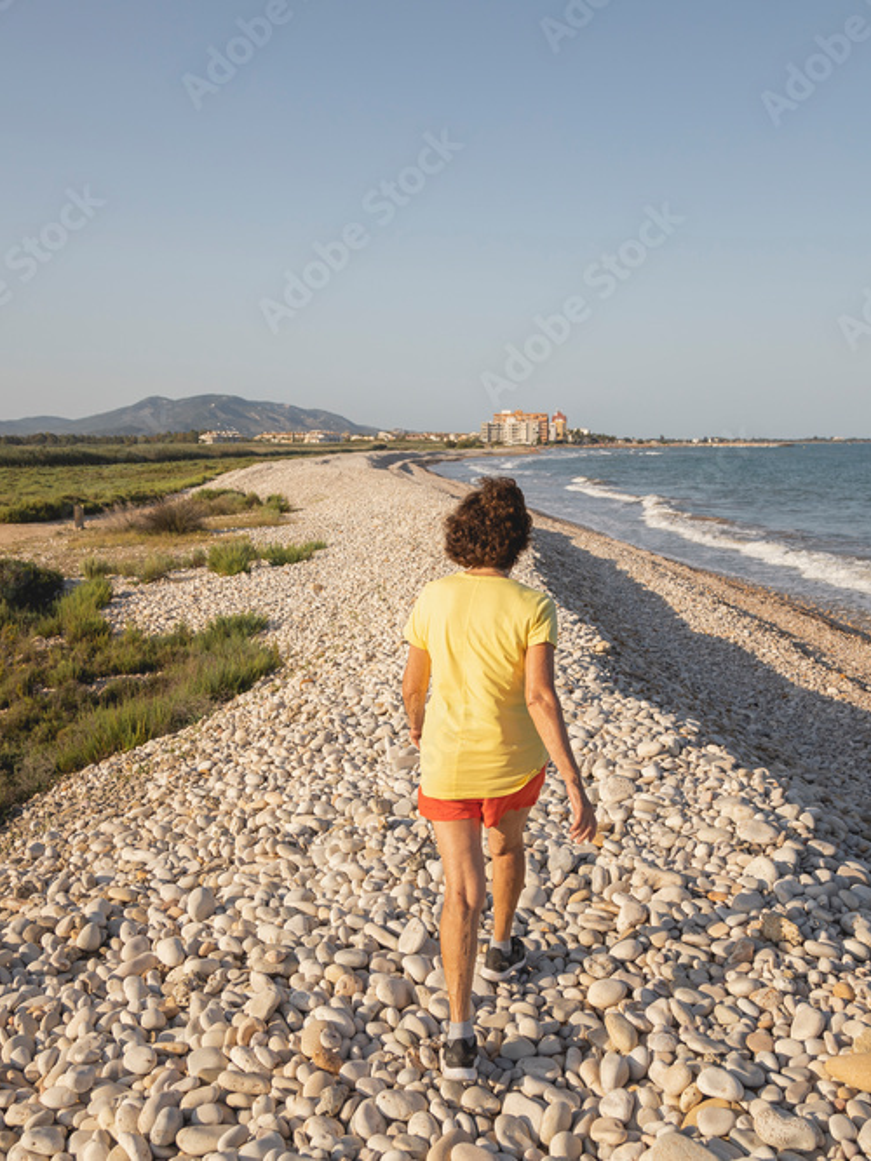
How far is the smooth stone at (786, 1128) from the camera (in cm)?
288.9
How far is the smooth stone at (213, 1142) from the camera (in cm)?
295.3
